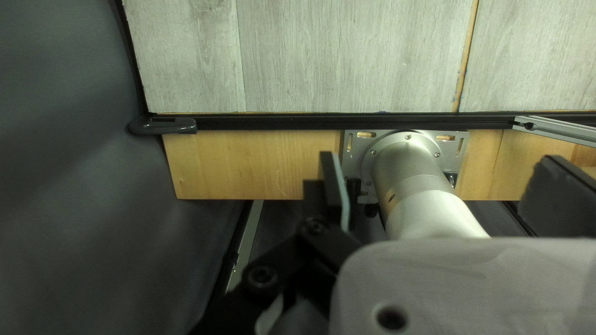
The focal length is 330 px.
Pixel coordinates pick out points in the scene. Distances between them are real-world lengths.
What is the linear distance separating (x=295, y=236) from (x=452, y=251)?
4.6cm

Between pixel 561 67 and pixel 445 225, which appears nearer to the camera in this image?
pixel 445 225

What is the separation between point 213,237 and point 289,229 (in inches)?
7.95

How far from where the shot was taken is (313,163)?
53.4cm

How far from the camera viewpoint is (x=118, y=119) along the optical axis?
1.517 feet

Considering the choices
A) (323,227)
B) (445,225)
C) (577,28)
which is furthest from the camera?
(577,28)

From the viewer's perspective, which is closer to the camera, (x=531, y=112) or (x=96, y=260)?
(x=96, y=260)

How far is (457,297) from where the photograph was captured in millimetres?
69

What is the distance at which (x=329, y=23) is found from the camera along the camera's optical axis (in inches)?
17.35

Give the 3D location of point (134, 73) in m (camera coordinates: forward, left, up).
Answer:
(0.490, 0.236, 0.140)

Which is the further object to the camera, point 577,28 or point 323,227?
point 577,28

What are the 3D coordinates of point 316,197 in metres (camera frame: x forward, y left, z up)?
(0.126, -0.008, -0.011)

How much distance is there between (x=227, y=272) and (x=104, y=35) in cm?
46.6

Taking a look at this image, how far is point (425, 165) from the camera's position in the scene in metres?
0.41

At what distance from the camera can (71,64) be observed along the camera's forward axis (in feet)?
1.27

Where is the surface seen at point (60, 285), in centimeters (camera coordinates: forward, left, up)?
(34.5, 24.2, -12.1)

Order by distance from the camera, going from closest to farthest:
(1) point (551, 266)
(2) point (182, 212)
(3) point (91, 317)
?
(1) point (551, 266), (3) point (91, 317), (2) point (182, 212)

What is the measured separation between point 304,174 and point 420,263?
0.47m

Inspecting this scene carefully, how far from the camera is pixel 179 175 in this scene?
560 mm

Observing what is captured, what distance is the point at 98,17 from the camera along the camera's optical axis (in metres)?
0.43

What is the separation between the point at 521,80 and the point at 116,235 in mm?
581

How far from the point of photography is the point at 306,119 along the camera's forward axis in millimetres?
488

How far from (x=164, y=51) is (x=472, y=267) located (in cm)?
48.9
